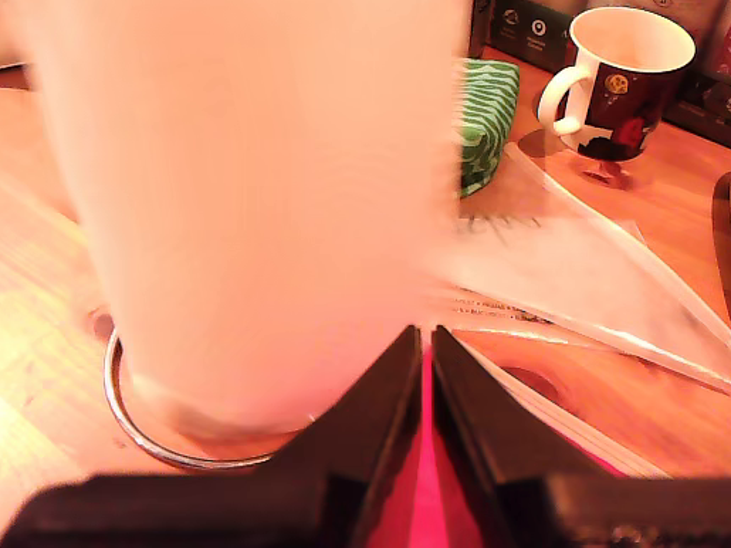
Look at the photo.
The mug at (x=602, y=104) has a depth from the camera of 16.8 in.
Measured across, the mug at (x=602, y=104) comes to 2.8 in.
The green pouch is at a depth of 17.9 in.
The longest side of the mug at (x=602, y=104) is approximately 4.2 in.
